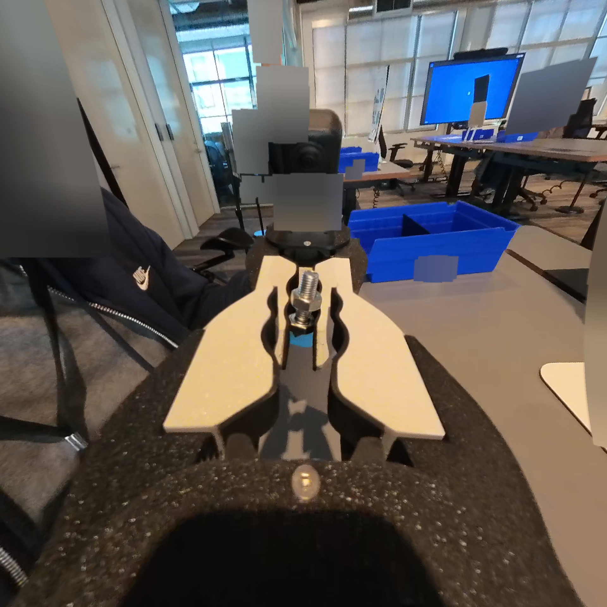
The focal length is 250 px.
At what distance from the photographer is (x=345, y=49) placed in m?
4.92

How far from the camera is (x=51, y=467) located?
0.19 m

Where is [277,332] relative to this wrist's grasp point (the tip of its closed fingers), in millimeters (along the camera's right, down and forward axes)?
(-16, 25, 2)

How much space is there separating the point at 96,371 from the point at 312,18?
693.7 cm

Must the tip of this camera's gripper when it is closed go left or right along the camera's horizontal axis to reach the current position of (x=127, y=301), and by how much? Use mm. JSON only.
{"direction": "left", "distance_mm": 195}

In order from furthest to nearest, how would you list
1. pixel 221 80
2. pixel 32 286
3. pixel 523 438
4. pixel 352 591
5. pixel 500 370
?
pixel 221 80
pixel 500 370
pixel 523 438
pixel 32 286
pixel 352 591

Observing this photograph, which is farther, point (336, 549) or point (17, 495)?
point (17, 495)

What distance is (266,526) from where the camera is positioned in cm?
4.4

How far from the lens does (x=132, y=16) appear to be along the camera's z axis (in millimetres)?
2419

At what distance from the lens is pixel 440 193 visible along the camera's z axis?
13.290ft

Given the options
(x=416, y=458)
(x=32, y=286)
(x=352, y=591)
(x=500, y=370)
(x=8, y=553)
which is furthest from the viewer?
(x=500, y=370)

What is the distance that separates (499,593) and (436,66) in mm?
6352

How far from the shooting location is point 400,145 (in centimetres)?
402.9

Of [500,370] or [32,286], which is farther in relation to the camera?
[500,370]

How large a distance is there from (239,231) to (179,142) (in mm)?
3401

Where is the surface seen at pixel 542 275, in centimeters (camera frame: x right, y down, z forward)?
(50.3, -5.9, 53.7)

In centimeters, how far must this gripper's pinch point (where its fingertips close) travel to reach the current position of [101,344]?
22.5

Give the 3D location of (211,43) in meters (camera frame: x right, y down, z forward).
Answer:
(-1.513, -4.270, 4.182)

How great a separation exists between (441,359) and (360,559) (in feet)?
1.23

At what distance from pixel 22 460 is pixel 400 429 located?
25.5cm

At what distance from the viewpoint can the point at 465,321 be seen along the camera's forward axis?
423 millimetres

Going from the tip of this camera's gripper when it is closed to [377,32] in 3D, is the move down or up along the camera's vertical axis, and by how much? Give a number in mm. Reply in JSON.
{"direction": "up", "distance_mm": 5049}

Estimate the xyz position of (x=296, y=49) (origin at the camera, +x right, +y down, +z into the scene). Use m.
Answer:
(-0.117, -4.378, 4.390)

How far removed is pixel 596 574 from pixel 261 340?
1.018ft

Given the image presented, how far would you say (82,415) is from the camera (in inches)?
8.41

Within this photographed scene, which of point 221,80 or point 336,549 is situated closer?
point 336,549

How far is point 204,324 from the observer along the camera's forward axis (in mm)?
389
